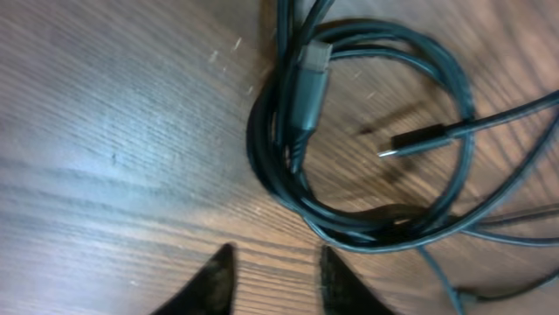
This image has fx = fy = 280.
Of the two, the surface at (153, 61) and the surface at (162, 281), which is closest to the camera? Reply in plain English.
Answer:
The surface at (153, 61), it seems.
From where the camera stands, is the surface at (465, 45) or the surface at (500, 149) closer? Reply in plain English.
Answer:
That's the surface at (465, 45).
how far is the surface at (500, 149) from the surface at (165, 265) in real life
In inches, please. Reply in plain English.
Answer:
Straight line: 8.4 inches.
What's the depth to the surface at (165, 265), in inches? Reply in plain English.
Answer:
It's roughly 6.9 inches from the lens.
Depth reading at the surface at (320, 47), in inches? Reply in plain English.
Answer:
Approximately 3.9 inches.
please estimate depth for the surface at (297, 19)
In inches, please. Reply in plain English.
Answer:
4.3 inches.
